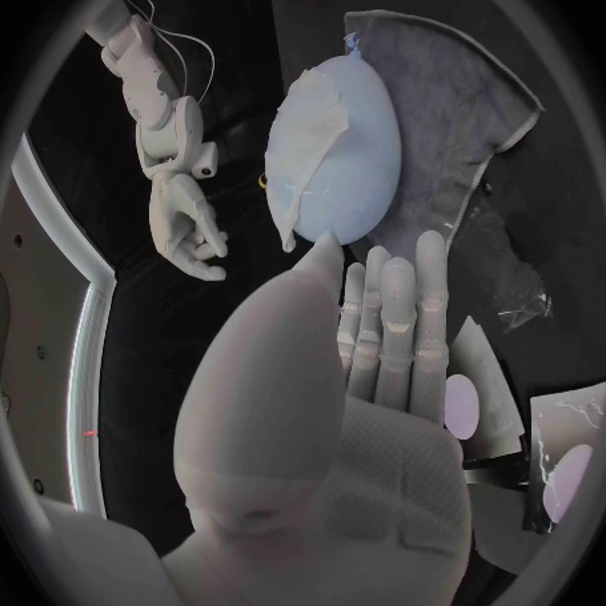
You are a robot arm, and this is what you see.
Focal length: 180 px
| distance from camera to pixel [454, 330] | 180mm |
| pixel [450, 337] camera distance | 187mm |
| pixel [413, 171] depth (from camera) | 174mm |
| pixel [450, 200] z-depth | 129mm |
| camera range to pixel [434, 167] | 143mm |
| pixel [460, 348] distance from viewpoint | 176mm |
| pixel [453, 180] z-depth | 114mm |
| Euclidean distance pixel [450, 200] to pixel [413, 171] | 68mm |
